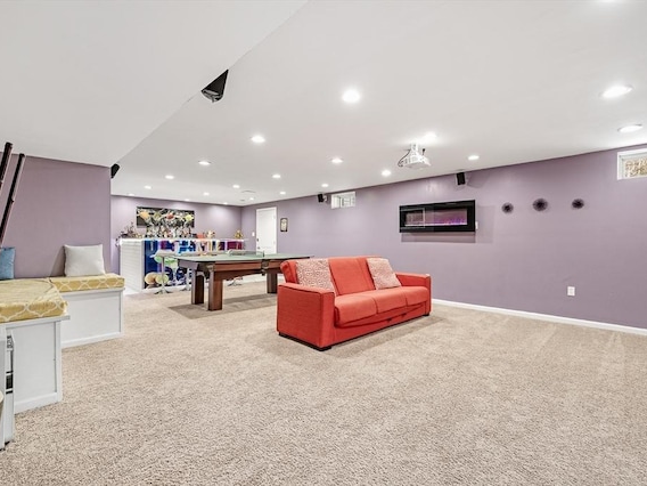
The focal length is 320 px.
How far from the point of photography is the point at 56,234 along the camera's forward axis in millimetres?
3859

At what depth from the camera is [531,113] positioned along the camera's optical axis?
9.77 feet

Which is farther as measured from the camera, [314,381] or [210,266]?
[210,266]

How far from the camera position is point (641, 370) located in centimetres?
275

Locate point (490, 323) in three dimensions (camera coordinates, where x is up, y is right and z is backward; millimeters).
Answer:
(-1089, 2263, -4301)

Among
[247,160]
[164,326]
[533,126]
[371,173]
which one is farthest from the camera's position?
[371,173]

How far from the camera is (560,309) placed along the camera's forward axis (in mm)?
4441

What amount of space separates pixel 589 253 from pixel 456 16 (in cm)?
404

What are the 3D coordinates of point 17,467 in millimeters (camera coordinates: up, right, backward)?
(-1067, -1458, -1527)

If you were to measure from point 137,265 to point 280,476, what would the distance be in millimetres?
6616

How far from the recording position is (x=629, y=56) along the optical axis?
2.07 m

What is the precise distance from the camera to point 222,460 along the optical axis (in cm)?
159

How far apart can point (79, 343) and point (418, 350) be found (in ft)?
11.4

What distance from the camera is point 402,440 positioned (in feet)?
5.75

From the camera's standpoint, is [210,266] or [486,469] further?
[210,266]

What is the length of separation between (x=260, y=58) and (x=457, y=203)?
4398 mm

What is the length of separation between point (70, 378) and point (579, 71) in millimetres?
4452

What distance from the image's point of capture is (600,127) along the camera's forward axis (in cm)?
331

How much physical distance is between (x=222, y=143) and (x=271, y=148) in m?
0.62

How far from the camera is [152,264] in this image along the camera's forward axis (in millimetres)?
6752

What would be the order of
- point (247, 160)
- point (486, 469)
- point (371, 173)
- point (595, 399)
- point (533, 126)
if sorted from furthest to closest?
point (371, 173) > point (247, 160) > point (533, 126) > point (595, 399) > point (486, 469)

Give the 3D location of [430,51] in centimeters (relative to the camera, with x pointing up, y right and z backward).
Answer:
(122, 68, -202)

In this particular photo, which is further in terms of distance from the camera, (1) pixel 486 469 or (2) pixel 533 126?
(2) pixel 533 126
